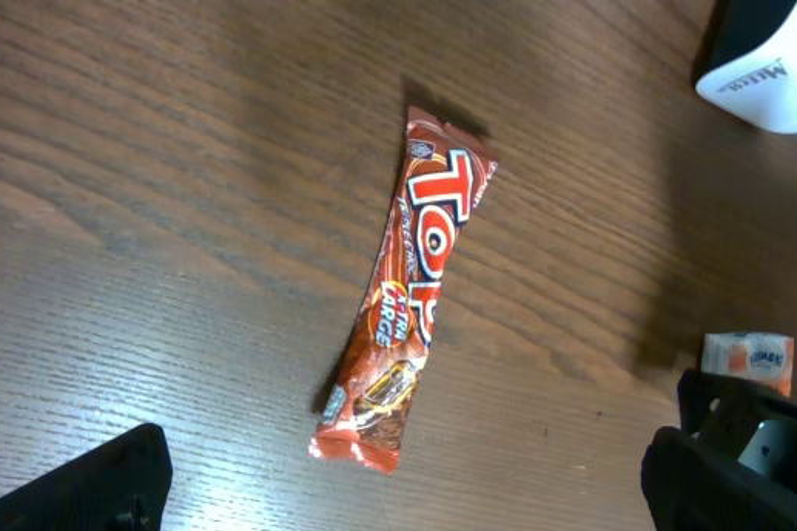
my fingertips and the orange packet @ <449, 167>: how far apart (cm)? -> approximately 15.5 centimetres
